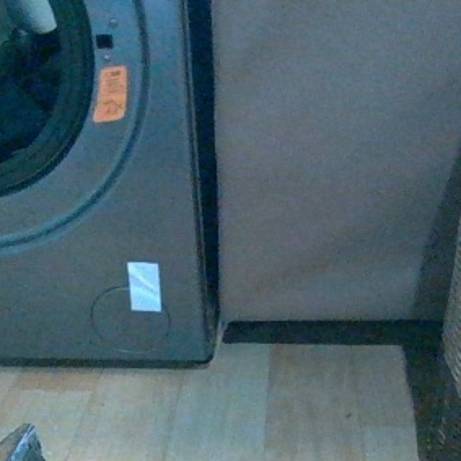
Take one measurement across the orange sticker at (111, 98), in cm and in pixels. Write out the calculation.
Actual size: about 6.0 cm
Edge pixels: (108, 121), (116, 68)
Apparent size = sqrt((116 - 108)^2 + (121 - 68)^2) = 54 px
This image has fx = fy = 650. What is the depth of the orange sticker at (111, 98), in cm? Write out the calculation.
Distance = focal length * actual size / apparent size = 650 * 6.0 / 54 = 72.2 cm
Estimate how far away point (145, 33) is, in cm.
70.6
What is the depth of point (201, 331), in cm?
90.9
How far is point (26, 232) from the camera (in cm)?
83.2
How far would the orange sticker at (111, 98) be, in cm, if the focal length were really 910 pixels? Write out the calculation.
Distance = focal length * actual size / apparent size = 910 * 6.0 / 54 = 101.1 cm
